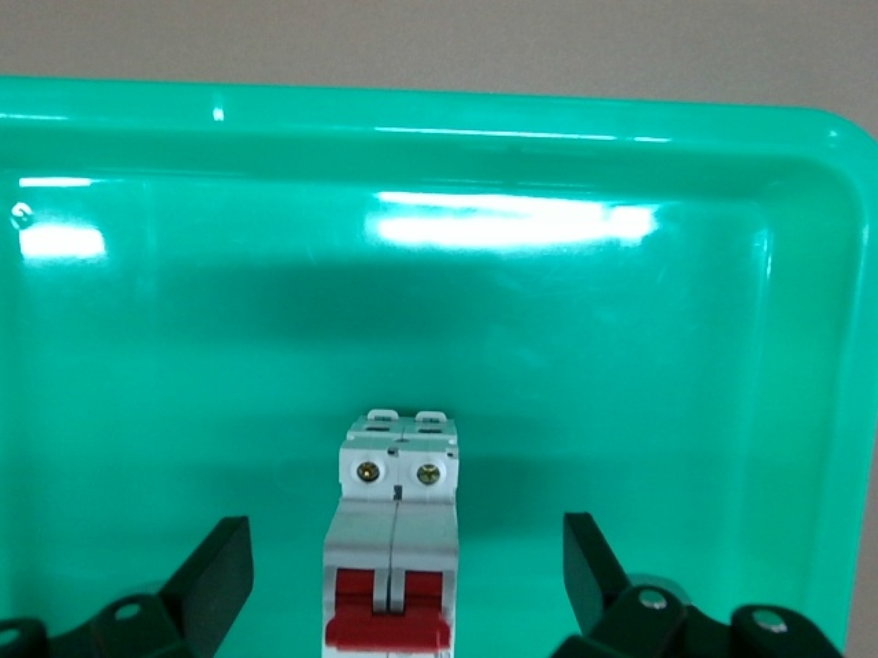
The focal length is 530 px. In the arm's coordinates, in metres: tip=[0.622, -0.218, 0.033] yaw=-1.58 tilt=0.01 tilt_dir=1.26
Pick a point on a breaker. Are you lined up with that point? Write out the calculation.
Breaker: pixel (397, 535)
Going straight down, the gripper lands at: (407, 524)
Gap right in the image ≈ -0.001 m
Gap up in the image ≈ 0.006 m, after correcting for the viewing angle (in raw pixels, the point is below the landing spot)
Image right, in the arm's axes = (cos(yaw), sin(yaw)) = (cos(-1.58), sin(-1.58)) = (-0.009, -1.000)
Image up, in the arm's axes = (-sin(yaw), cos(yaw)) = (1.000, -0.009)
Move = gap right × image right + gap up × image up = -0.001 × (-0.009, -1.000) + 0.006 × (1.000, -0.009) = (0.006, 0.001) m
New position = tip + move = (0.622, -0.218) + (0.006, 0.001) = (0.628, -0.217) m
Distance to move = √(0.006² + 0.001²) = 0.006 m
Lined up (within 0.02 m)? 0.006 < 0.02, so yes
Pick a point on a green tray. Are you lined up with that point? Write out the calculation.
Green tray: pixel (768, 411)
Going straight down, the gripper lands at: (407, 524)
Gap right in the image ≈ 0.131 m
Gap up in the image ≈ 0.025 m
Image right, in the arm's axes = (cos(yaw), sin(yaw)) = (cos(-1.58), sin(-1.58)) = (-0.009, -1.000)
Image up, in the arm's axes = (-sin(yaw), cos(yaw)) = (1.000, -0.009)
Move = gap right × image right + gap up × image up = 0.131 × (-0.009, -1.000) + 0.025 × (1.000, -0.009) = (0.024, -0.131) m
New position = tip + move = (0.622, -0.218) + (0.024, -0.131) = (0.646, -0.349) m
Distance to move = √(0.024² + (-0.131)²) = 0.133 m
Lined up (within 0.02 m)? 0.133 ≥ 0.02, so no
